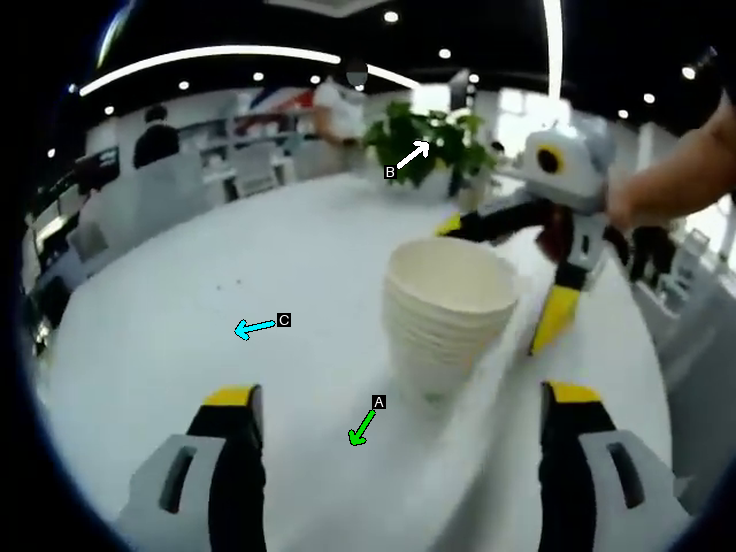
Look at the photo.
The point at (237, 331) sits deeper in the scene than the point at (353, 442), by 83 millimeters.
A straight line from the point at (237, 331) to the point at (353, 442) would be 177 millimeters long.
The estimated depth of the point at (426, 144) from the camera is 540 millimeters.
